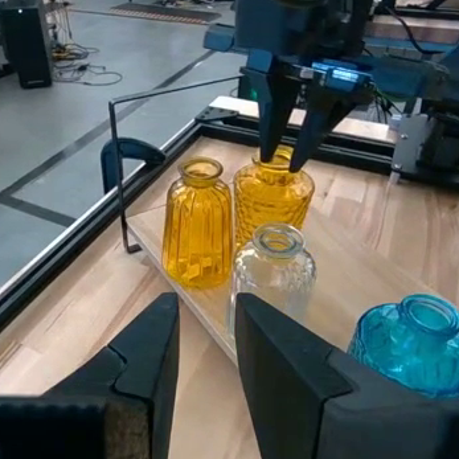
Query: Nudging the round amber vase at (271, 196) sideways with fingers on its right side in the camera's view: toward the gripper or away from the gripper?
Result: Toward the gripper.
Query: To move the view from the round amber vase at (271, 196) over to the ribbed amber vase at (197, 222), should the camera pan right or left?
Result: Left.
